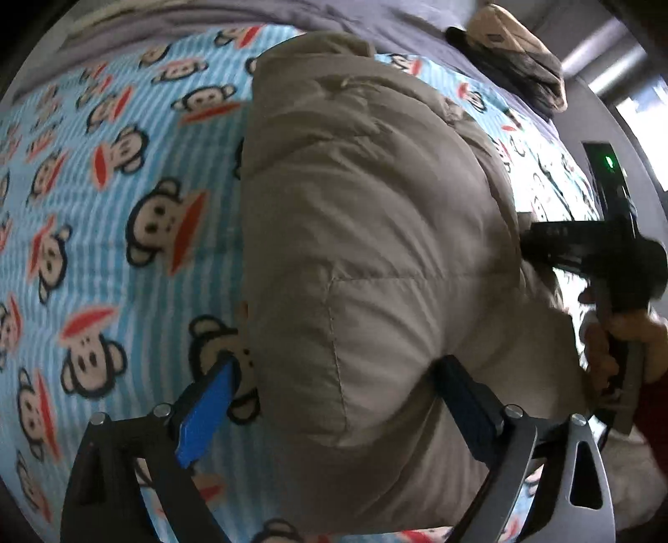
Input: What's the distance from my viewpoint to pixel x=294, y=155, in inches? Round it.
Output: Approximately 4 inches
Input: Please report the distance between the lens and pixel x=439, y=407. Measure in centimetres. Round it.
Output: Approximately 11 centimetres
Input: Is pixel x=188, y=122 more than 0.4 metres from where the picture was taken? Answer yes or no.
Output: No
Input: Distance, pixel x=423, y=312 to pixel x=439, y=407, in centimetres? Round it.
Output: Approximately 5 centimetres
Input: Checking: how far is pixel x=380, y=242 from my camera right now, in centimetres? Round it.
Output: Approximately 9 centimetres
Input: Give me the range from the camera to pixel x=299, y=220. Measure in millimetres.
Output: Approximately 92 millimetres
